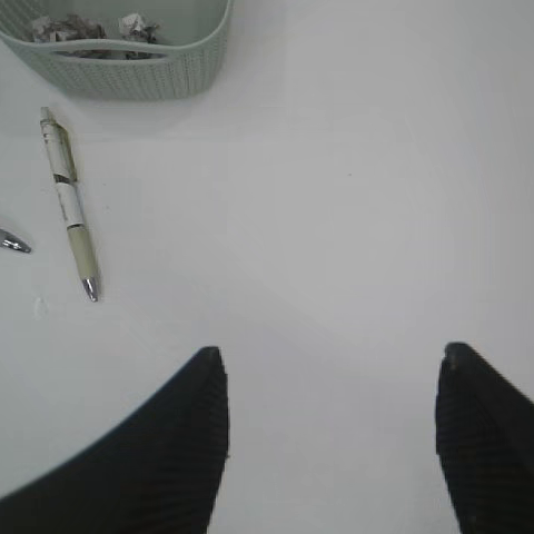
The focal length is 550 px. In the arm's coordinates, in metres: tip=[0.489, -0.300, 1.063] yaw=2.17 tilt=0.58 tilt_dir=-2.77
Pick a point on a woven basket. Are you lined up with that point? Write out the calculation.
Woven basket: at (134, 69)
Where the gripper would land: (268, 332)
Offset right in the image: about -0.091 m
Offset up in the image: about 0.172 m
Image right, in the arm's axes = (cos(yaw), sin(yaw)) = (cos(2.17), sin(2.17)) = (-0.564, 0.826)
Image up, in the arm's axes = (-sin(yaw), cos(yaw)) = (-0.826, -0.564)
Move = offset right * image right + offset up * image up = -0.091 * (-0.564, 0.826) + 0.172 * (-0.826, -0.564) = (-0.091, -0.172) m
Target = tip + move = (0.489, -0.300) + (-0.091, -0.172) = (0.398, -0.472) m
Distance to move = sqrt((-0.091)^2 + (-0.172)^2) = 0.195 m
Lined up (within 0.02 m)? 0.195 >= 0.02, so no
